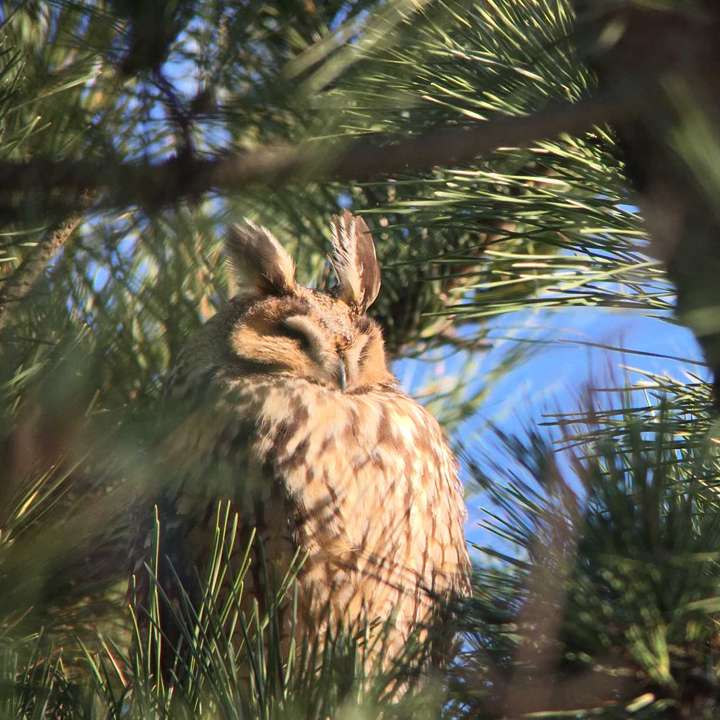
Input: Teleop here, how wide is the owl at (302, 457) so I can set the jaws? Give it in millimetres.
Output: 182 millimetres
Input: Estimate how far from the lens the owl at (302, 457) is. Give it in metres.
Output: 0.891 metres
